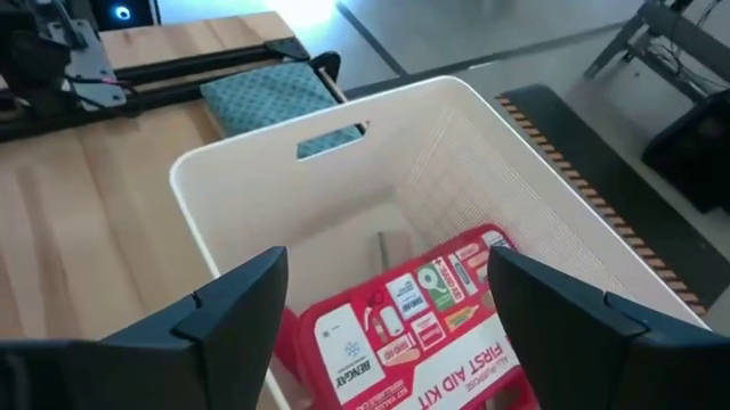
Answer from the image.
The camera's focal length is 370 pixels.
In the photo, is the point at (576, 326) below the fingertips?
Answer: yes
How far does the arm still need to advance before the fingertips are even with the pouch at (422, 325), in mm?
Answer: about 174 millimetres
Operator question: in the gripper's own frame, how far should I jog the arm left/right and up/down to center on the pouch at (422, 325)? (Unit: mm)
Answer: right by 41 millimetres, down by 158 millimetres
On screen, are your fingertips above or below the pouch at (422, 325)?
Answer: above
